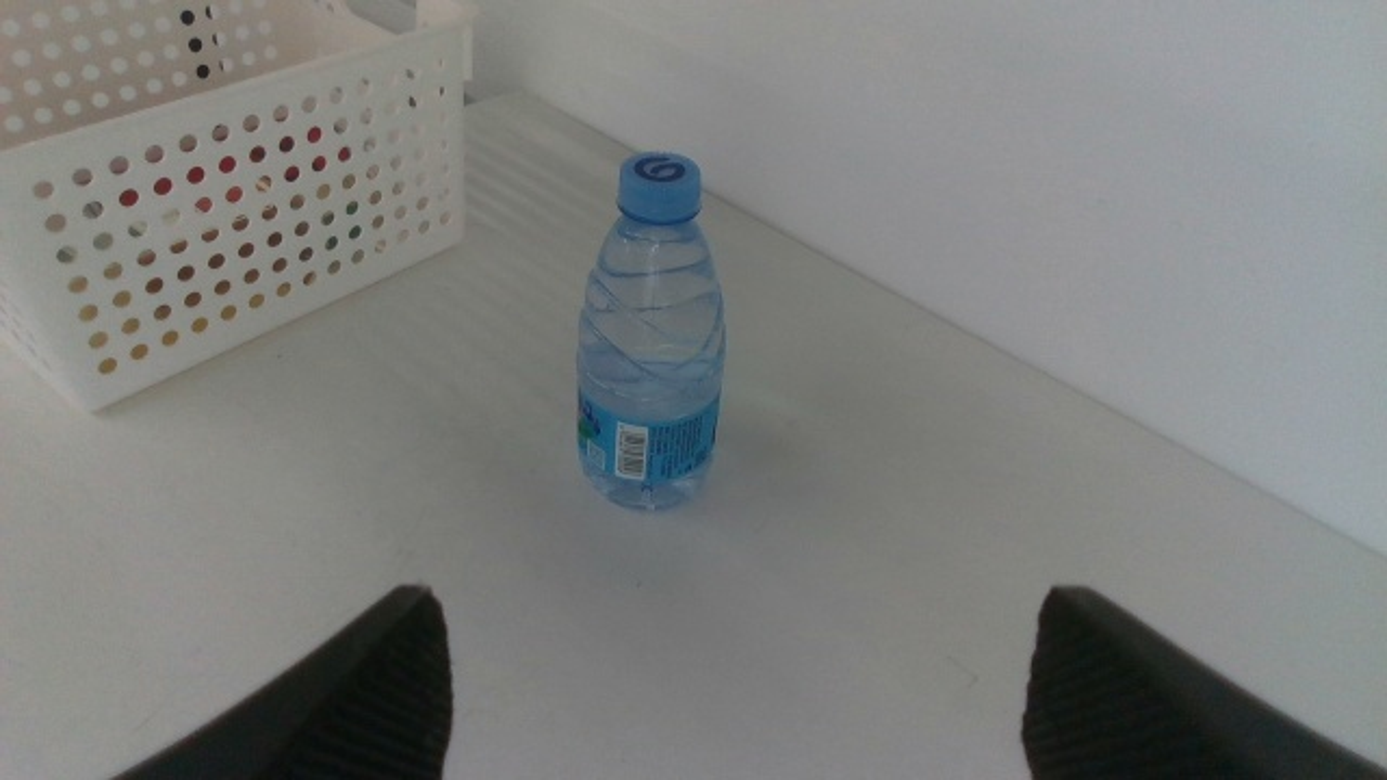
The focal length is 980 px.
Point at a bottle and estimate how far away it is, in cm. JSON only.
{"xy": [653, 339], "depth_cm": 39.9}
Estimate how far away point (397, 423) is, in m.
0.492
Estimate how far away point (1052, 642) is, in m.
0.111
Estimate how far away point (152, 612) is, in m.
0.399
